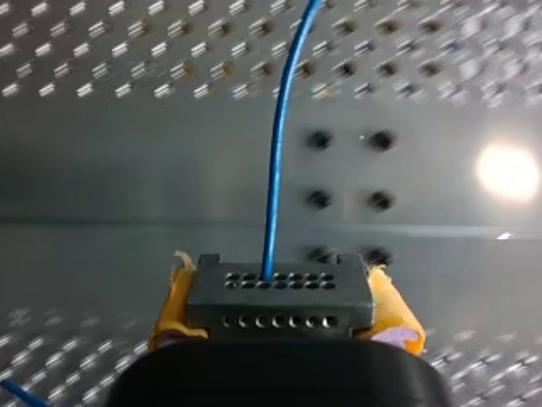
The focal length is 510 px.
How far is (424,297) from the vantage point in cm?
26.1

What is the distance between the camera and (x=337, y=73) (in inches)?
9.87

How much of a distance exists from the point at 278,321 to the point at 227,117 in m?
0.164

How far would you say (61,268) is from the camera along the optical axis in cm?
27.6

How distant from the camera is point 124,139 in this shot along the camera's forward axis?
26.3cm

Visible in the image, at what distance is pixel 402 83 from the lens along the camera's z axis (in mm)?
249

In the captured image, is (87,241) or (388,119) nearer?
(388,119)

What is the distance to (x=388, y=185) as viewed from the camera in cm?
25.5

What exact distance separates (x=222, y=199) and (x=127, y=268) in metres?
0.064

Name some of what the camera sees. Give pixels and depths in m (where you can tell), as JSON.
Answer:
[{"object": "blue cable", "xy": [276, 160]}, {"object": "black connector", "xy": [280, 294], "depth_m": 0.112}]

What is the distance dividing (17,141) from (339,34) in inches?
6.82

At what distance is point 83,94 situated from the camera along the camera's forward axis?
0.262m

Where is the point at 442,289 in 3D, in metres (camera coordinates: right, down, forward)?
(0.088, 0.044, 0.260)

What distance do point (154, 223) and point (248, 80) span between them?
3.45 inches

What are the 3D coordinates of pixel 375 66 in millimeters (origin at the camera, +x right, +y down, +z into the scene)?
(50, -66, 249)

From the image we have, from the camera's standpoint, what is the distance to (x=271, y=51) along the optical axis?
25.2cm

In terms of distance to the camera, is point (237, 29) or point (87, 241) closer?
point (237, 29)
